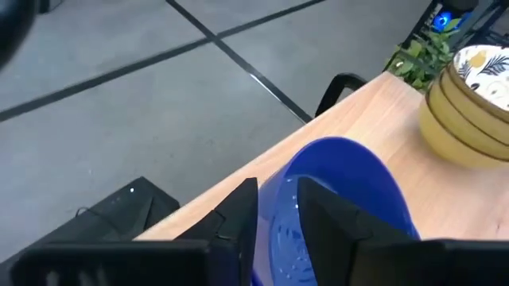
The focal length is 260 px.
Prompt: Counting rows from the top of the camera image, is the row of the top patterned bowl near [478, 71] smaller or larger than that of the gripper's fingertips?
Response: Smaller.

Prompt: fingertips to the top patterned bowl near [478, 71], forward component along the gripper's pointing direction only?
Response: Roughly 0.185m.

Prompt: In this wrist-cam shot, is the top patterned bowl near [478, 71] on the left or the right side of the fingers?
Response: Right.

